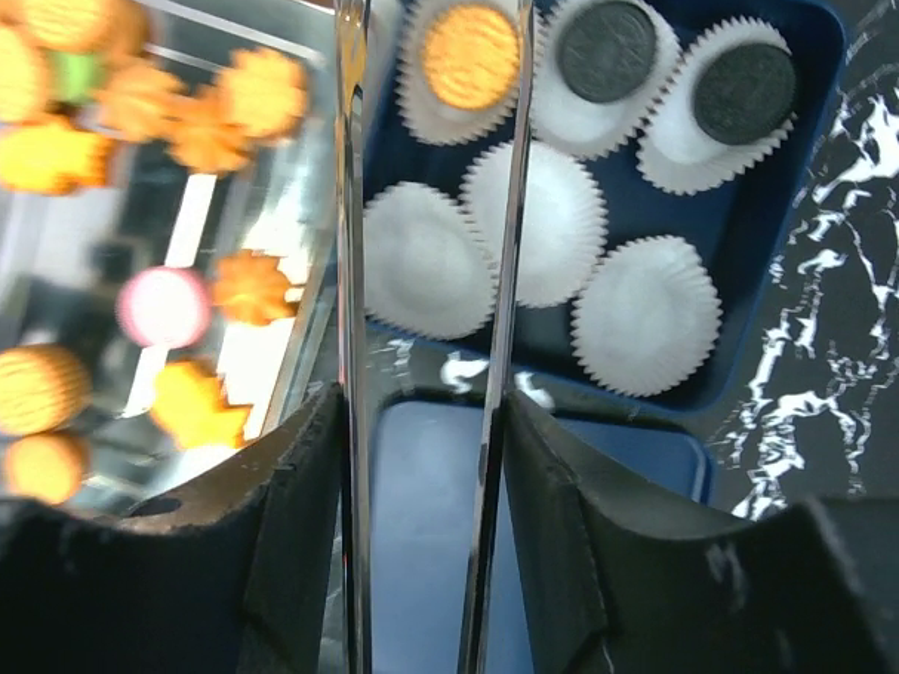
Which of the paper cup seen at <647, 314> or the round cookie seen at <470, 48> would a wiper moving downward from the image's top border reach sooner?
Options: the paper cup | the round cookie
the round cookie
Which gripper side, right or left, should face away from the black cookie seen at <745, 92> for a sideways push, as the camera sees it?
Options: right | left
left
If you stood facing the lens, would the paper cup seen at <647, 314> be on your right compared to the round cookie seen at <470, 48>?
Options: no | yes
no
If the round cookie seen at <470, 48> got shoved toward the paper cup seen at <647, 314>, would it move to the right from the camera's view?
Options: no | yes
yes
